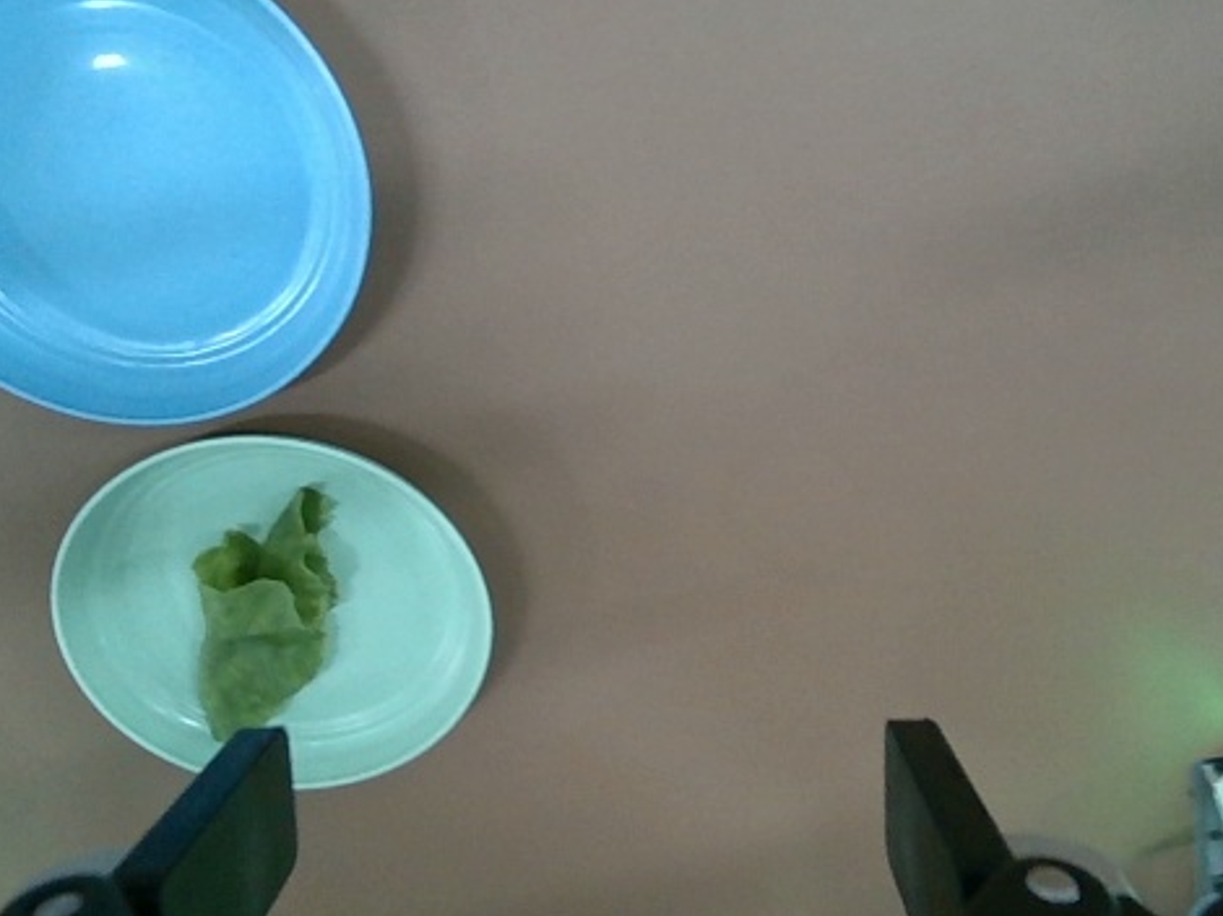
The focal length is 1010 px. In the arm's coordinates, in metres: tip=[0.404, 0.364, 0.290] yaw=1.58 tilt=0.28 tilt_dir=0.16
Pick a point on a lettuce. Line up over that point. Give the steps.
Lettuce: at (264, 610)
Where the gripper would land: (597, 248)
Gap right in the picture ≈ -0.153 m
Gap up in the picture ≈ -0.152 m
Picture right, in the arm's axes = (cos(yaw), sin(yaw)) = (cos(1.58), sin(1.58)) = (-0.009, 1.000)
Picture up, in the arm's axes = (-sin(yaw), cos(yaw)) = (-1.000, -0.009)
Move = gap right * picture right + gap up * picture up = -0.153 * (-0.009, 1.000) + (-0.152) * (-1.000, -0.009) = (0.153, -0.152) m
New position = tip + move = (0.404, 0.364) + (0.153, -0.152) = (0.557, 0.212) m
Distance to move = sqrt(0.153^2 + (-0.152)^2) = 0.216 m
Lined up to begin with (within 0.02 m)? 0.216 >= 0.02, so no
